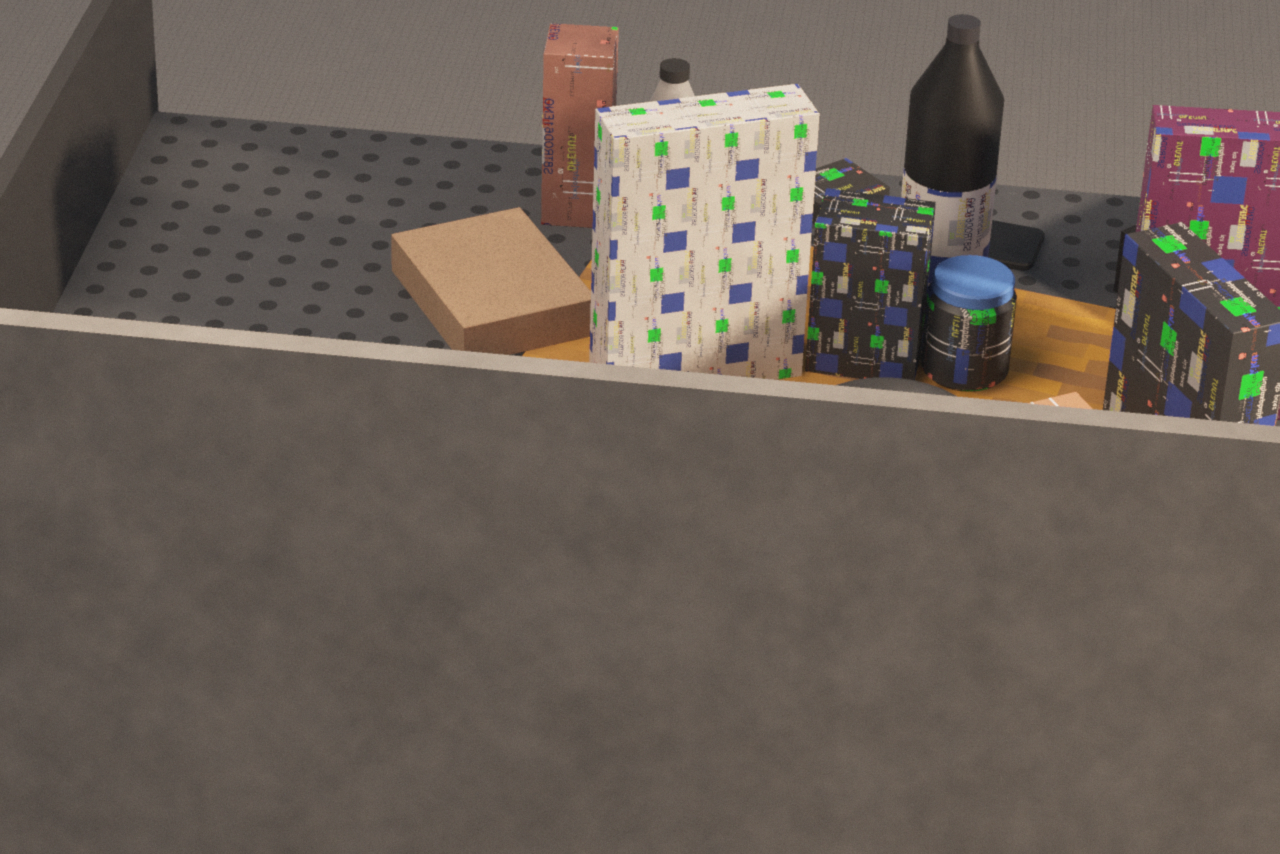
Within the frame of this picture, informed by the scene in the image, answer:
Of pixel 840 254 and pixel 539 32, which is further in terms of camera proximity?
pixel 539 32

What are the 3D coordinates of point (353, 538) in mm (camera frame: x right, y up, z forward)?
(-206, -80, 2375)

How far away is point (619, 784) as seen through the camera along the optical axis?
8.115ft

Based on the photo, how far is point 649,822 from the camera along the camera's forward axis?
249.1 cm

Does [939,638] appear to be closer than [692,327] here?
Yes

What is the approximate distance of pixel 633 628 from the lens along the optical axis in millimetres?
2389

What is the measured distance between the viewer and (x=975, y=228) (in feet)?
10.232

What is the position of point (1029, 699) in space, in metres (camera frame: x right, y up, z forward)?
(0.281, -0.197, 2.381)

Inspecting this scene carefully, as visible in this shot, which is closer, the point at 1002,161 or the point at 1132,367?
the point at 1132,367

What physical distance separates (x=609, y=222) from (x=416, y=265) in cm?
28.7

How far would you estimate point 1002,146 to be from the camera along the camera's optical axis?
4.765 meters

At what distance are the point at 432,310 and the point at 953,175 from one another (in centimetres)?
51.1

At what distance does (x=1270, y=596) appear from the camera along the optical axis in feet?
7.559

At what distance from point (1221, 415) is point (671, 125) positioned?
1.783 feet

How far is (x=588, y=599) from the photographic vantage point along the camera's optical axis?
93.69 inches

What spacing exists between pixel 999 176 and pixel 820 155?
257 mm

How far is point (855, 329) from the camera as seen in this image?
3.073 meters

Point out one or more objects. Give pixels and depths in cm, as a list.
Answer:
- box (492,284): 314.3 cm
